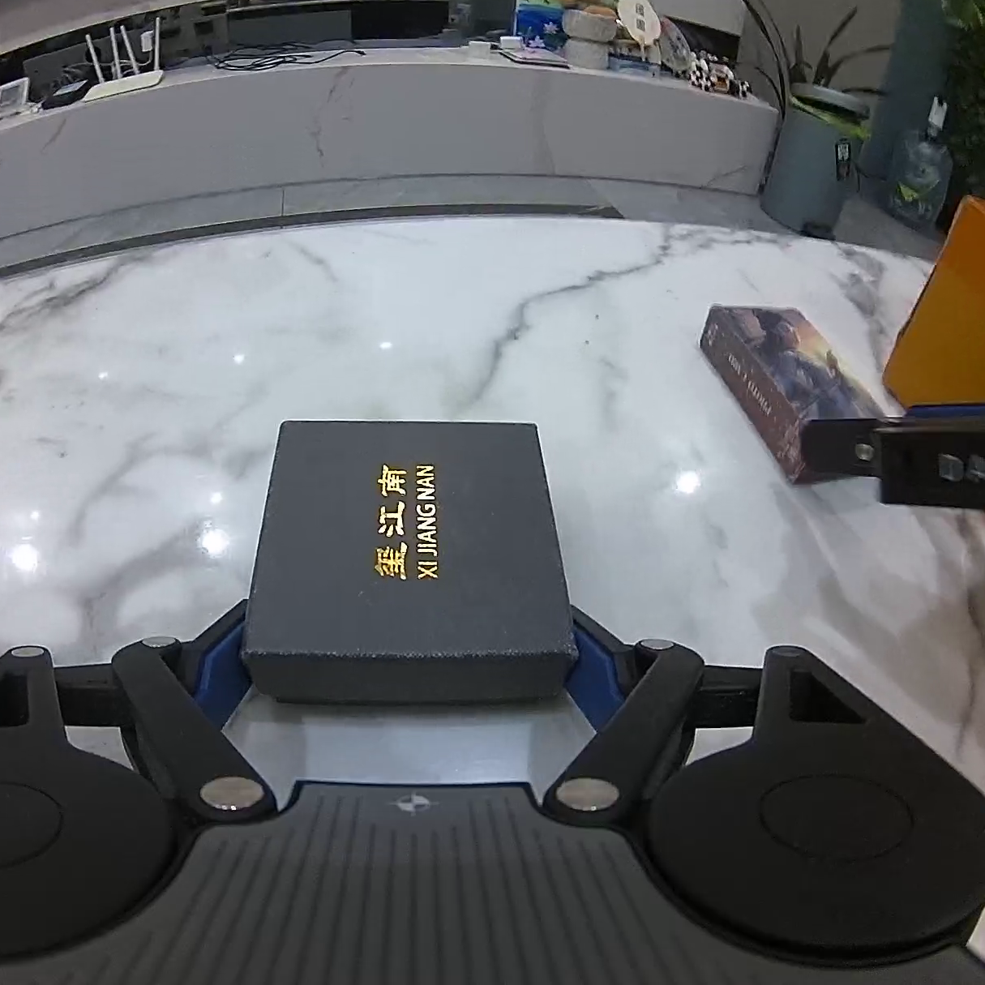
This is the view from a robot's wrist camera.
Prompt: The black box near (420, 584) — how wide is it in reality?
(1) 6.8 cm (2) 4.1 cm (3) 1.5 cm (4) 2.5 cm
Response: (1)

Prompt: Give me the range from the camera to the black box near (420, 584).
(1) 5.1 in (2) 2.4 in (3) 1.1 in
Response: (1)

